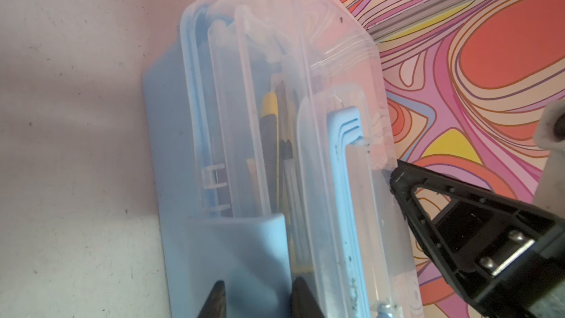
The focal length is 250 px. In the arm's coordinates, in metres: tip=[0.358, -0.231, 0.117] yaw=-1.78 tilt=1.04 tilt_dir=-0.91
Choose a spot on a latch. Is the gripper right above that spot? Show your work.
Latch: pixel (245, 251)
Where the gripper would land: (254, 297)
Gap right in the image ≈ -0.010 m
Gap up in the image ≈ 0.017 m
Image right, in the arm's axes = (cos(yaw), sin(yaw)) = (cos(-1.78), sin(-1.78)) = (-0.208, -0.978)
Image up, in the arm's axes = (-sin(yaw), cos(yaw)) = (0.978, -0.208)
Move = gap right · image right + gap up · image up = -0.010 · (-0.208, -0.978) + 0.017 · (0.978, -0.208) = (0.019, 0.006) m
Target = tip + move = (0.358, -0.231) + (0.019, 0.006) = (0.377, -0.225) m
Length of the move = √(0.019² + 0.006²) = 0.01992 m
Lined up (within 0.02 m)? 0.01992 < 0.02, so yes
